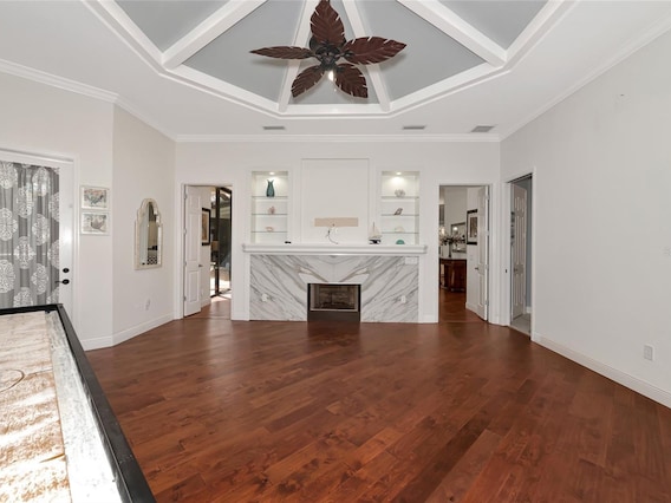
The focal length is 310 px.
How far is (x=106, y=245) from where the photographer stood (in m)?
3.84

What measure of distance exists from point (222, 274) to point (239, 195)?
4208mm

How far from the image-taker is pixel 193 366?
321cm

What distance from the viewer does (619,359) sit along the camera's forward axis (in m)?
3.02

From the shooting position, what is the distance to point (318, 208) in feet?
17.8

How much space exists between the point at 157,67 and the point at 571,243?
503cm

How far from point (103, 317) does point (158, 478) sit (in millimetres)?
2925

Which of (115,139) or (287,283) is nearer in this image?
(115,139)

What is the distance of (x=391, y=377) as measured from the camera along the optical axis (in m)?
3.05

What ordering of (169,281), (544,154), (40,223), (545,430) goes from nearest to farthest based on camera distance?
(545,430)
(40,223)
(544,154)
(169,281)

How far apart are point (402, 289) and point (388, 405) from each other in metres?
2.89

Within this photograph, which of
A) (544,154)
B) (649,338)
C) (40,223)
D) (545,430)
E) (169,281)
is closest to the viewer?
(545,430)

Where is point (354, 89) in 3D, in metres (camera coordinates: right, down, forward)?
(0.19, -1.66, 3.17)

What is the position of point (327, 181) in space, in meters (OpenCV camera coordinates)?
(-0.14, -1.22, 5.38)

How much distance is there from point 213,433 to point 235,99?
3785 mm

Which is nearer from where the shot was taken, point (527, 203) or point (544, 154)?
point (544, 154)

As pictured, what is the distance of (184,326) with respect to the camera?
15.6 ft

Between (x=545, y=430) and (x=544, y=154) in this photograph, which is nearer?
(x=545, y=430)

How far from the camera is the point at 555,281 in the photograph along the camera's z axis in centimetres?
392

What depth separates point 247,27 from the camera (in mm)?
2991

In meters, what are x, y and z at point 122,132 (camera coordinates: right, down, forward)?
(-2.80, -1.56, 4.00)

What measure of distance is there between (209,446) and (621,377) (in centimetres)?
363

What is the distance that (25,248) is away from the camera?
333 centimetres
